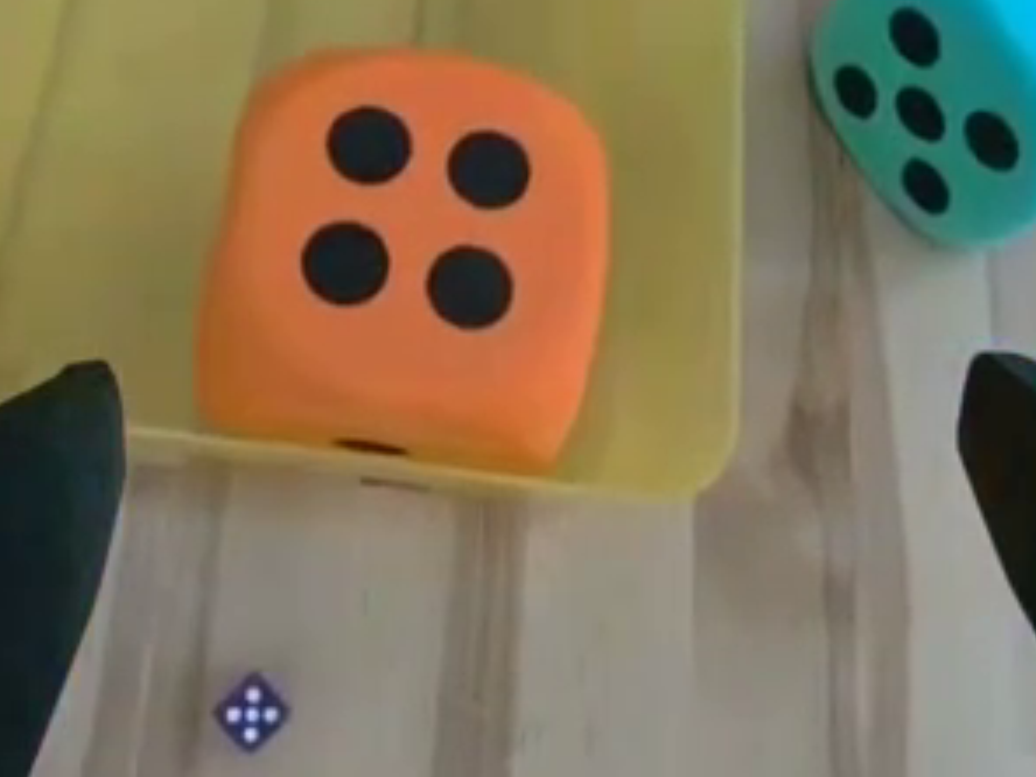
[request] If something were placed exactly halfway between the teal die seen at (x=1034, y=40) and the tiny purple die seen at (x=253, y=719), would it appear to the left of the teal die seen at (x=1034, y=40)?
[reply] Yes.
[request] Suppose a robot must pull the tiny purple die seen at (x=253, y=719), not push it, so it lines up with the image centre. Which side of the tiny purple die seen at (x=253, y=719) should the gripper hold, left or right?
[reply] Right.
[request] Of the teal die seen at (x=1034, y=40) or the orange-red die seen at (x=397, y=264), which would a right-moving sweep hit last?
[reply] The teal die.
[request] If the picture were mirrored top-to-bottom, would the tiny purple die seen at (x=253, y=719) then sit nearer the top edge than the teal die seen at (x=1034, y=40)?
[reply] Yes.
